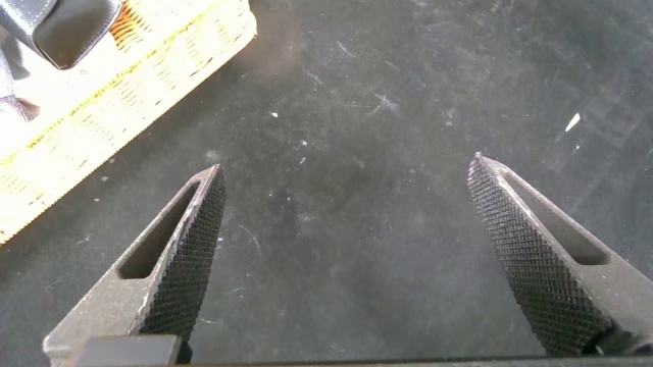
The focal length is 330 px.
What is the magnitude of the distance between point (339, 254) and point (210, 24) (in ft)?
0.676

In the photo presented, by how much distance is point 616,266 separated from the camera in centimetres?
7.7

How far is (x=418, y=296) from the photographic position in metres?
0.243

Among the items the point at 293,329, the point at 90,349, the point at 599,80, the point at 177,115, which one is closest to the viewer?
the point at 90,349

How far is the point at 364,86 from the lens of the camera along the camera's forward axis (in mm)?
297

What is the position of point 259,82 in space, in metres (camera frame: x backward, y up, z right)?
(-0.295, 0.090, -0.054)

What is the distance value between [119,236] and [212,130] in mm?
108

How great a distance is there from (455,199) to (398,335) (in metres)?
0.115

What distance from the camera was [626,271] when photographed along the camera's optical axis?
7.5 cm

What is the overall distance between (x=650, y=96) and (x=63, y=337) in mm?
439

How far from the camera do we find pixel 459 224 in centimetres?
26.0

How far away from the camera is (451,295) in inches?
9.59

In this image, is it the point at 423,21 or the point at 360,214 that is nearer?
the point at 360,214

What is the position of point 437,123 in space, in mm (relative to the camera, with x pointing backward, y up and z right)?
(-287, 51, 102)

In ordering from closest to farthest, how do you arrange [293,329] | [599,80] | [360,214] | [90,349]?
[90,349] < [293,329] < [360,214] < [599,80]

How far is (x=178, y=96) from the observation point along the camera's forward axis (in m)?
0.282

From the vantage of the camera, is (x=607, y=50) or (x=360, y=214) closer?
(x=360, y=214)

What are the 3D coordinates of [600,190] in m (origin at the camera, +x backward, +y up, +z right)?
(-0.271, -0.006, 0.233)

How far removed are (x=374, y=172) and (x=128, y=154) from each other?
203 millimetres

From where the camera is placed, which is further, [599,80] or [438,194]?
[599,80]

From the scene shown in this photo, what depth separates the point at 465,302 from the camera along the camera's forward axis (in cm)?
24.2

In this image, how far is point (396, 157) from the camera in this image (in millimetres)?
276

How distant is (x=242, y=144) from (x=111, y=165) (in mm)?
106
